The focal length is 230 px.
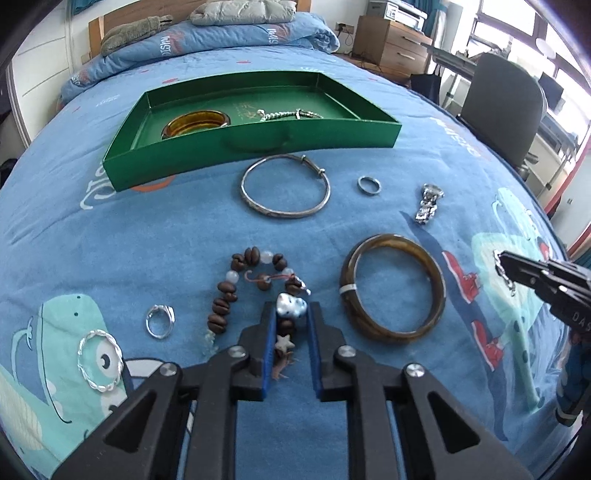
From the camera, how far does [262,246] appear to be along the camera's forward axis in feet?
0.470

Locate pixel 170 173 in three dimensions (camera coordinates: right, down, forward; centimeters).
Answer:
(-10.5, -6.5, 16.7)

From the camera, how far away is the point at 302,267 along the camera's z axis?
139mm

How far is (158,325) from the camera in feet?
0.362

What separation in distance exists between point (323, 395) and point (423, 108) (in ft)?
2.013

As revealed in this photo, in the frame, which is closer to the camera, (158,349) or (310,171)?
(158,349)

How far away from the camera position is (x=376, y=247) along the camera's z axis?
0.150m

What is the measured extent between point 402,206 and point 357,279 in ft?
0.284

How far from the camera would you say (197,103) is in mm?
263

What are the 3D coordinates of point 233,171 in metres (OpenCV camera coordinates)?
(-0.050, -0.065, 0.177)

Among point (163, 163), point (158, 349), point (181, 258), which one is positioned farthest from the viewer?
point (163, 163)

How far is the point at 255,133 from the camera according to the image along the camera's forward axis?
6.67 inches

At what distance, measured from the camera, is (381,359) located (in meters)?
0.113

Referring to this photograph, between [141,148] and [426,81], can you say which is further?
[426,81]

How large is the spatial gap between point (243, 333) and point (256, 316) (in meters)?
0.033

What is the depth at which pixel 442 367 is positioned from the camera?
110mm

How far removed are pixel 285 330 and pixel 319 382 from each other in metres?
0.044

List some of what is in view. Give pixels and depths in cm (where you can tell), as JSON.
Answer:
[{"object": "small ring", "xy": [368, 184]}, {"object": "wooden dresser", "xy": [391, 44]}, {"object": "silver bead chain", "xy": [288, 114]}, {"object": "chair", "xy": [502, 103]}, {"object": "green tray", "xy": [258, 146], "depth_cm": 18.1}, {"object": "brown bead bracelet", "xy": [226, 287]}]
